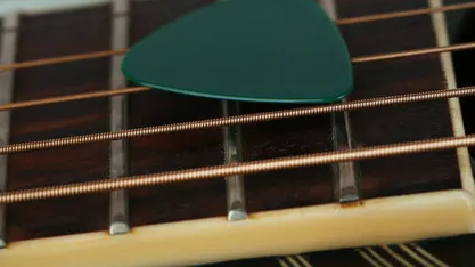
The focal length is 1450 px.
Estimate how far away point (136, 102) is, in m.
0.194
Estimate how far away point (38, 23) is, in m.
0.212
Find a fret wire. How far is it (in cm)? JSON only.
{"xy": [232, 135], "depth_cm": 18.7}
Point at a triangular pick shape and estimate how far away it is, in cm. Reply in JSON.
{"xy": [247, 50], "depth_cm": 19.4}
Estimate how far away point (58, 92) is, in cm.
20.0
